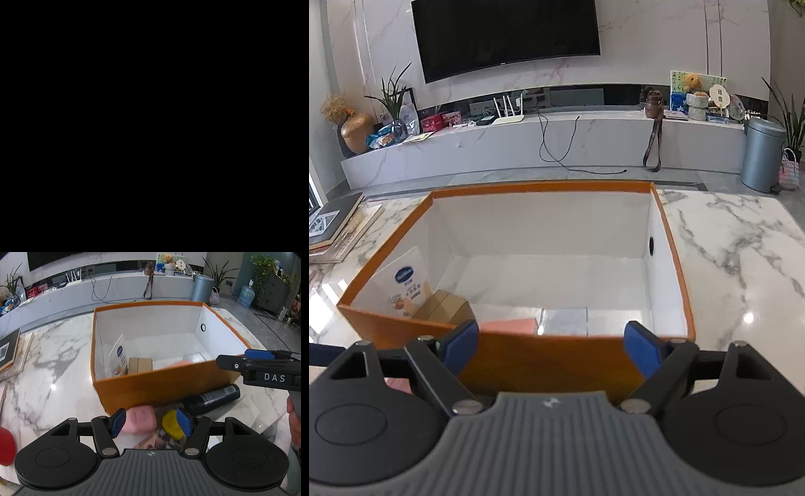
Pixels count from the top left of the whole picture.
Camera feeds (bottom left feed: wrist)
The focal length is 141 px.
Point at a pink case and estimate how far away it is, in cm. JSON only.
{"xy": [140, 422], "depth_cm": 20.4}
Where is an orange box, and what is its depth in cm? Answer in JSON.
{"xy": [160, 387], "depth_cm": 20.6}
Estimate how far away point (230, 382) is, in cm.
28.4
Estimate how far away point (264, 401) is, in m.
0.284
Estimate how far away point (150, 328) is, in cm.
36.5
